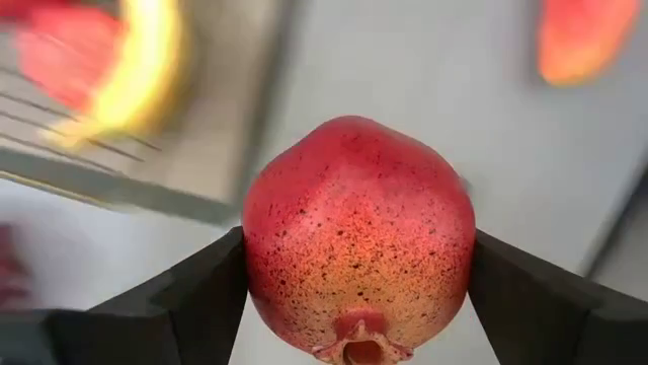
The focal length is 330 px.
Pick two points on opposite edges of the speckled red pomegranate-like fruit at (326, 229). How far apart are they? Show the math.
Real size ≈ 6.9 cm
Endpoints: (249, 191), (464, 298)
Size in the image = √((464 − 249)² + (298 − 191)²) = 240 px
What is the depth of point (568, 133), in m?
0.318
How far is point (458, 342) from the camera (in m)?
0.371
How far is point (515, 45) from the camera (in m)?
0.291
